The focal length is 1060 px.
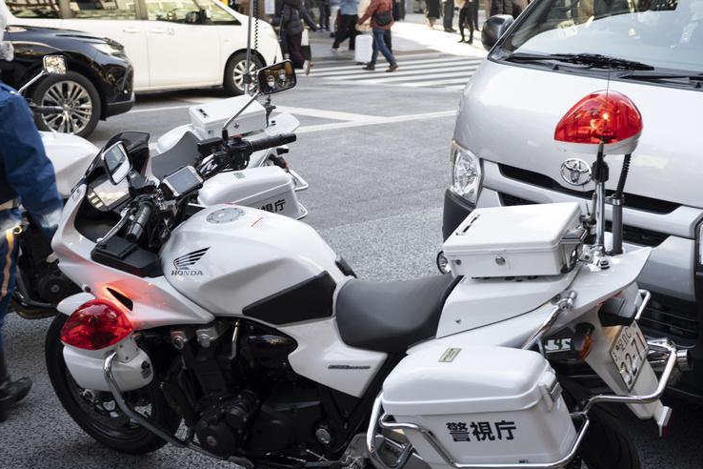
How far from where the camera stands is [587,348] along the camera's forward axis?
2.93 m

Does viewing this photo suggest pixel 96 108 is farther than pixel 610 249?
Yes

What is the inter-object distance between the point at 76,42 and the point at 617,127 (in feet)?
31.1

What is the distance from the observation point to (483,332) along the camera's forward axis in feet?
9.76

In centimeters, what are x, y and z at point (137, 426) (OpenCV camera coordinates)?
(-81, 72, 400)

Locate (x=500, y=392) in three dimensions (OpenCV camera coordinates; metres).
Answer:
(0.38, 0.40, 2.71)

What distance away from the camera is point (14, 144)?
370 centimetres

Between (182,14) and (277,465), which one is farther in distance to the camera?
(182,14)

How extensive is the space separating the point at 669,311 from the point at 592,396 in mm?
907

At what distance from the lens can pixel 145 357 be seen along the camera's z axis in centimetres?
351

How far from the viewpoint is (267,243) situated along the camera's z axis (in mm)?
3258

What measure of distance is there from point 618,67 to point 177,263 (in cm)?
204

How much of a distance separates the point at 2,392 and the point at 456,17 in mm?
34221

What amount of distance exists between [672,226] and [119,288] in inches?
74.7

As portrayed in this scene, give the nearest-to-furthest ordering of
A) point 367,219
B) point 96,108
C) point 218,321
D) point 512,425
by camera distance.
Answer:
point 512,425, point 218,321, point 367,219, point 96,108

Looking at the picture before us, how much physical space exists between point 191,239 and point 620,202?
135cm

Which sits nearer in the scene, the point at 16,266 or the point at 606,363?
the point at 606,363

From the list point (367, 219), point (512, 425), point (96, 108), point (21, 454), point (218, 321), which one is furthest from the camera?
point (96, 108)

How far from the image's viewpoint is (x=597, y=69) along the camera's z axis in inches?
172

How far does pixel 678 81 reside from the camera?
4.03 m

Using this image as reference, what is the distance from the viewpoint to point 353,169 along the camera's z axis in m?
9.60

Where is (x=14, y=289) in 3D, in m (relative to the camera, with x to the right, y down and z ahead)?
(-1.56, 0.25, 4.90)

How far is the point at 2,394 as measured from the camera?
4380mm
